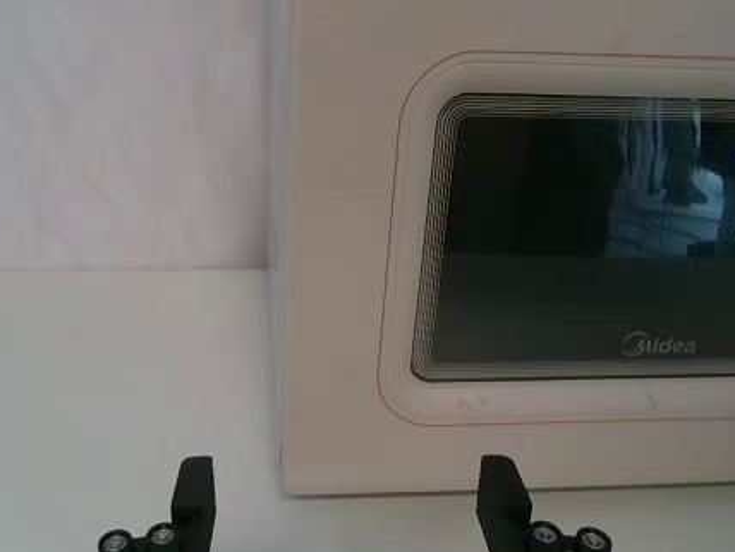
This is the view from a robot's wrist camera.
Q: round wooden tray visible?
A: no
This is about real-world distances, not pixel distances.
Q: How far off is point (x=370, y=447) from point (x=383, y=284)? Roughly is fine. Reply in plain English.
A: Measured in 3D, the distance from point (x=383, y=284) to point (x=370, y=447) is 8 cm.
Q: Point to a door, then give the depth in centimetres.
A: (x=344, y=176), 25 cm
